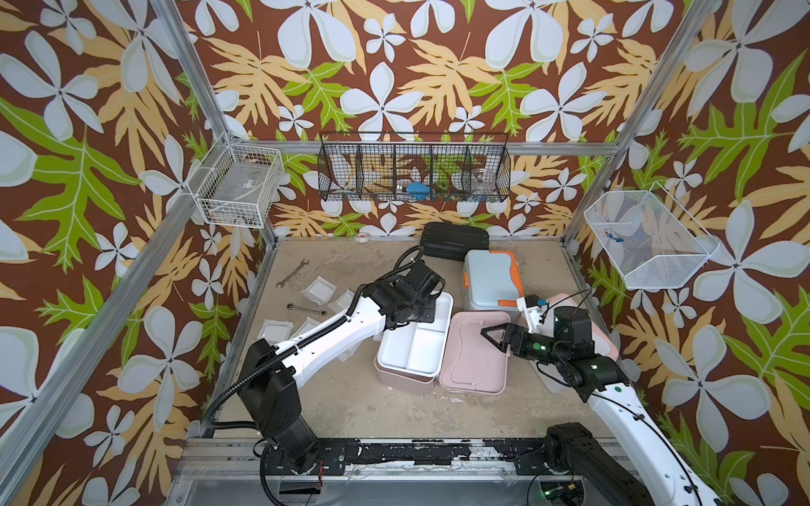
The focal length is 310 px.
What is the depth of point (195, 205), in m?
0.76
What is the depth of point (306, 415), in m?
0.83
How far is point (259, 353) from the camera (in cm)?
44.2
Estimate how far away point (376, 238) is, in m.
1.26
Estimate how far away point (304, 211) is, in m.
1.17
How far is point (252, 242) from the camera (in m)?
1.14
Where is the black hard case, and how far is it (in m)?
(453, 240), 1.121 m
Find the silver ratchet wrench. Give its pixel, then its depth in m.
(291, 306), 1.031 m
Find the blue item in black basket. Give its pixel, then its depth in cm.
(419, 191), 96.4 cm
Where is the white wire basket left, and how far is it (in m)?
(235, 189), 0.866 m
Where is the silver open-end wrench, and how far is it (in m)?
(303, 262), 1.156 m
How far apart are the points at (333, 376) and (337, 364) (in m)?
0.03
